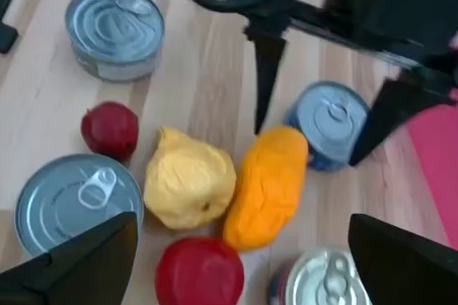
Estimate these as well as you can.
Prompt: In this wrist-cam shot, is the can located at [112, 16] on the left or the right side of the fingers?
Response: Left!

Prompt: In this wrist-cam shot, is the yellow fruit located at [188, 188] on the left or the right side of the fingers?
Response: Left!

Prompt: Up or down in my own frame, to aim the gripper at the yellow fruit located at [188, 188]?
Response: The gripper should go down.

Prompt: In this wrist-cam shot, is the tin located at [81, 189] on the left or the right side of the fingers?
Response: Left!

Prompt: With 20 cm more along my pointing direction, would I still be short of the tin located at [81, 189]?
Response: nope

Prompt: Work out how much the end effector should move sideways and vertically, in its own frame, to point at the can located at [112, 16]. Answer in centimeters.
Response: It's 10.0 cm left and 8.1 cm up.

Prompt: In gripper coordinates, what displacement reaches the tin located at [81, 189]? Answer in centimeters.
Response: Shift 10.6 cm left, 4.1 cm down and 12.2 cm forward.

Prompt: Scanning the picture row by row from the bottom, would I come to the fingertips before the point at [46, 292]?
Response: Nope.

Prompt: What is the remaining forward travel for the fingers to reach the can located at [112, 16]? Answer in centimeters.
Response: 22.6 cm or so.

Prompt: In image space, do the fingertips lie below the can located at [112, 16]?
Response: Yep.

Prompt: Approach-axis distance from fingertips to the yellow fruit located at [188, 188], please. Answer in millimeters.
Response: 109 mm along the approach axis.

